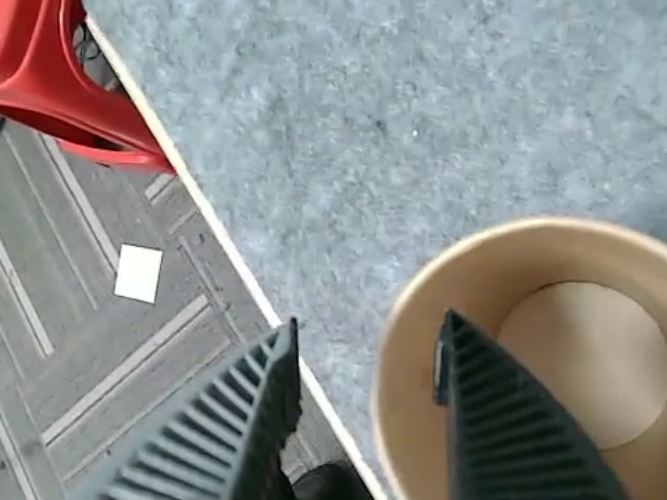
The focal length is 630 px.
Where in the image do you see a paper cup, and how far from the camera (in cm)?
(592, 381), 17.8 cm

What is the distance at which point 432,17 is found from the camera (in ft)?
0.635

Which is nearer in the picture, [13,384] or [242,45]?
[242,45]

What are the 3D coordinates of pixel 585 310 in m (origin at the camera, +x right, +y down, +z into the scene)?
(0.071, 0.017, 0.178)

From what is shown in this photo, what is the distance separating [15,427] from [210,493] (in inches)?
50.88

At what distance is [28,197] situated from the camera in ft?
3.887

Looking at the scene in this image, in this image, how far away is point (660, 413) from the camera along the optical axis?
0.173 meters

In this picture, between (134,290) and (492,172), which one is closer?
(492,172)

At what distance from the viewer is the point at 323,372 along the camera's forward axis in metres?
0.202

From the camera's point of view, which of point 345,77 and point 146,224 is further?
point 146,224

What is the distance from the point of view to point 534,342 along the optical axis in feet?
0.598

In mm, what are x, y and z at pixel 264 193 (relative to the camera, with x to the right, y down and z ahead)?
(-23, -18, 208)

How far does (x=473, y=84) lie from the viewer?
19.1cm

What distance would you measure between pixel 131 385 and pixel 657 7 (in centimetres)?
109.5

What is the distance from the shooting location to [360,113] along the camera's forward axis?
199mm

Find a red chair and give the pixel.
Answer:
(7, 20)

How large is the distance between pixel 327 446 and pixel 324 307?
30.39 inches

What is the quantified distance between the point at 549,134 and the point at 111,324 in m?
1.069

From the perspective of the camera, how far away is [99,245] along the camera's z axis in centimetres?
114.0
